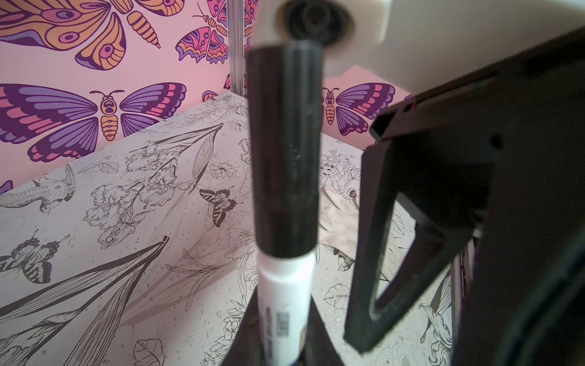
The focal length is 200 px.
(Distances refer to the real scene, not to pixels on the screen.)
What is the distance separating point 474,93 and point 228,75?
2.433ft

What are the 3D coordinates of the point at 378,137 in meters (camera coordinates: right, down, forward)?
(0.056, -0.022, 0.117)

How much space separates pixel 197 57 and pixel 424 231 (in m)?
0.656

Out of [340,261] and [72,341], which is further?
[340,261]

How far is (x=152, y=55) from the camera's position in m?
0.476

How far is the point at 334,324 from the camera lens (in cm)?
28.1

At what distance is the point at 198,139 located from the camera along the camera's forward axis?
1.683ft

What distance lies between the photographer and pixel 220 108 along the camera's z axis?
0.626 m

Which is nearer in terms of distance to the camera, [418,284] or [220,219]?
[418,284]

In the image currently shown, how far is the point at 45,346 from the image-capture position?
0.755 ft

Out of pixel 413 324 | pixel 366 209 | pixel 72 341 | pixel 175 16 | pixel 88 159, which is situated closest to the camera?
pixel 366 209

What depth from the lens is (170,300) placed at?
10.85 inches

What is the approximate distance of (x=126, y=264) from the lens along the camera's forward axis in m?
0.298

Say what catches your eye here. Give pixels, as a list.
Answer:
- black cylindrical cap [285,152]
- slim white marker pen [285,304]

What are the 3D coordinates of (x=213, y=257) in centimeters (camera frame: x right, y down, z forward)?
(-10.5, 11.6, 32.1)

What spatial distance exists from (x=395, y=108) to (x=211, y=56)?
25.34 inches

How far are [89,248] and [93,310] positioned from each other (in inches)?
3.58

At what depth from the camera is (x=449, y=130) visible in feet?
0.237
